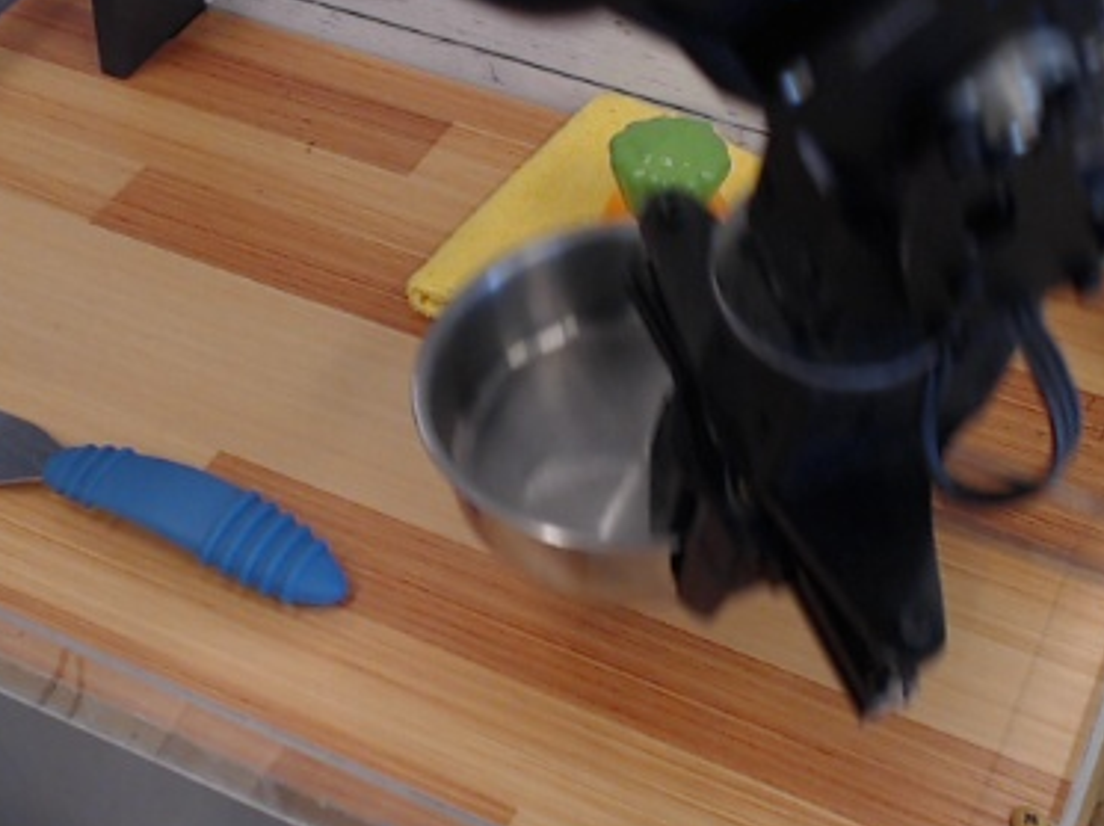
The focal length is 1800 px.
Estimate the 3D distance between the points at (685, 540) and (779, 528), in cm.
5.3
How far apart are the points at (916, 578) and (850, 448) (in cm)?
2.5
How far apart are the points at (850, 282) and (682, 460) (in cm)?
8.9
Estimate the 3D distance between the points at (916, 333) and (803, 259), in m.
0.02
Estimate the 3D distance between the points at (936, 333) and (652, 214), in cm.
8.9
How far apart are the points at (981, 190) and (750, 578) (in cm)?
12.0
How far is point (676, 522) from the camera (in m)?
0.36
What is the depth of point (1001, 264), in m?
0.25
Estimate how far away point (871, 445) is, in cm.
31.4
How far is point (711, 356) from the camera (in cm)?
31.5
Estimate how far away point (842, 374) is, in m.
0.27
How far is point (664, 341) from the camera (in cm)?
35.5
